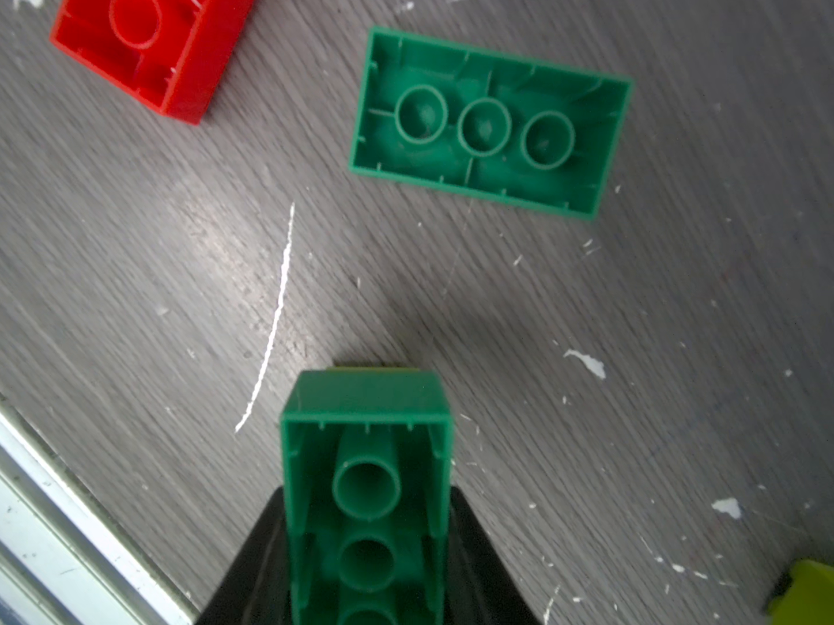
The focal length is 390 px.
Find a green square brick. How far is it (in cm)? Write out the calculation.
Location: (392, 561)
Edges: (285, 497), (448, 497)
Span in the image = 448 - 285 = 163 px
Physical span ≈ 3.2 cm
Distance from the camera = focal length × physical span / span in the image = 390 × 3.2 / 163 = 7.7 cm
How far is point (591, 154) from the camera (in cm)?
9.7
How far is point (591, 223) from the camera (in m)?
0.120
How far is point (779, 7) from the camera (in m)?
0.106
